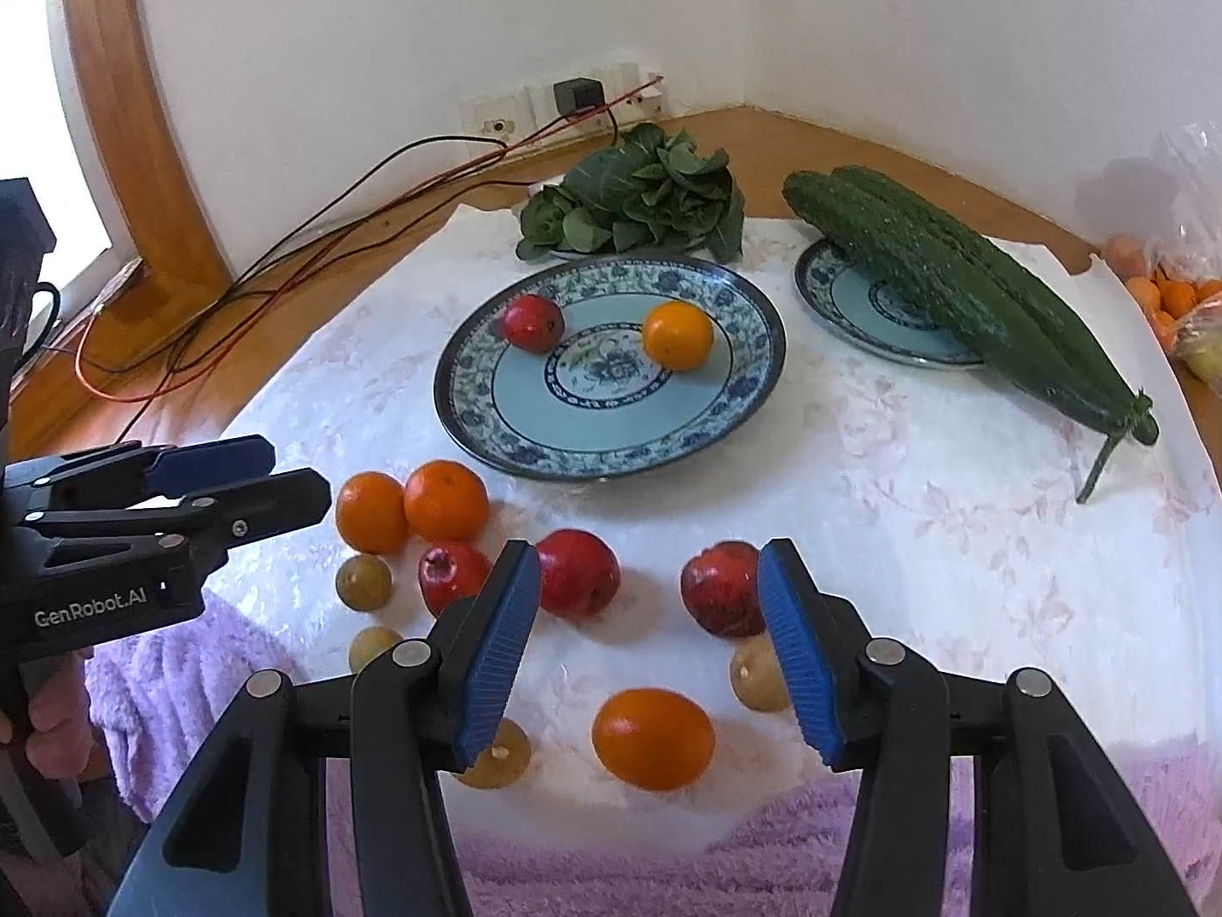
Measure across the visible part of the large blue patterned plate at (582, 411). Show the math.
Real span ~ 17.4 cm
Edges: (436, 406), (782, 326)
Apparent span = sqrt((782 - 436)**2 + (406 - 326)**2) = 355 px
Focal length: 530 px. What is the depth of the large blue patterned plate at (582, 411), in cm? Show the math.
Distance from the camera = focal length * real span / apparent span = 530 * 17.4 / 355 = 26.0 cm
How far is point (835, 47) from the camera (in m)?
0.506
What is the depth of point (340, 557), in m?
0.203
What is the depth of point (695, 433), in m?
0.223
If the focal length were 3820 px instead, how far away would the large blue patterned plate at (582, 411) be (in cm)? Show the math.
Distance from the camera = focal length * real span / apparent span = 3820 * 17.4 / 355 = 187.2 cm
